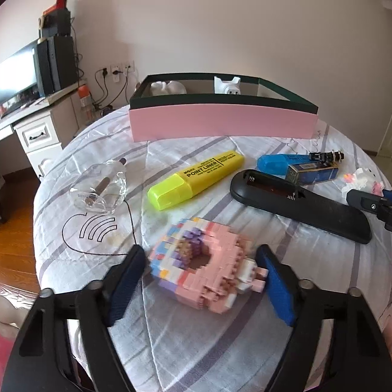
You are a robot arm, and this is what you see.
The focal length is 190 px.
**Question:** Quick one: depth of the black remote at 299,205? Tell me briefly.
**Answer:** Approximately 134mm.

**Question:** How much deeper does the yellow highlighter at 194,181 sit in the image than the striped bed sheet at 203,346? Tell me briefly.
**Answer:** 78mm, approximately.

**Question:** Along the viewing direction, how far away is the pink-sided tray at 221,123? Answer in a sentence.
**Answer:** It's 229mm away.

**Question:** What depth does the camera see the spot at pixel 85,201 at? Answer in a sentence.
**Answer:** I'd estimate 136mm.

**Question:** I'm checking: the spot at pixel 116,105 further than 500mm from the camera?
**Answer:** Yes.

**Question:** In this image, which is closer: the spot at pixel 167,343 or the spot at pixel 84,145? Answer in a sentence.
**Answer:** The spot at pixel 167,343 is nearer the lens.

**Question:** So how far away from us is the spot at pixel 211,67 in this picture? Tell me briefly.
**Answer:** Approximately 1091mm.

